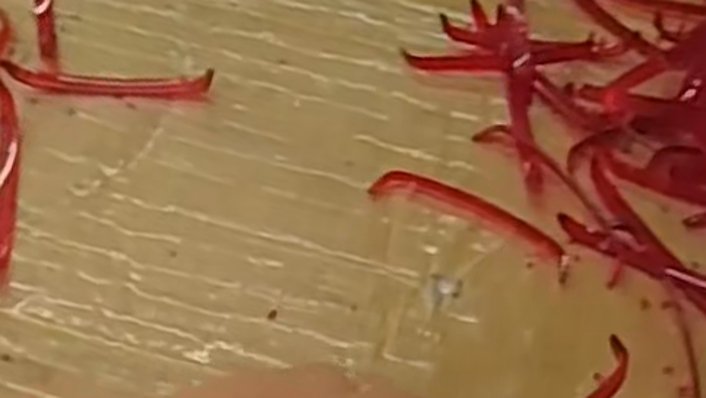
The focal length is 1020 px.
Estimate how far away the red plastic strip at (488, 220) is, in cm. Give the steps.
Edges: (380, 176), (570, 262)
Physical span ≈ 4.4 cm
Span in pixels = √((570 - 380)² + (262 - 176)²) = 209 px
Depth = focal length · physical span / span in pixels = 1020 · 4.4 / 209 = 21.5 cm
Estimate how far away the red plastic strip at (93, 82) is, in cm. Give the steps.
Edges: (9, 76), (211, 84)
Physical span ≈ 4.5 cm
Span in pixels = √((211 - 9)² + (84 - 76)²) = 202 px
Depth = focal length · physical span / span in pixels = 1020 · 4.5 / 202 = 22.7 cm
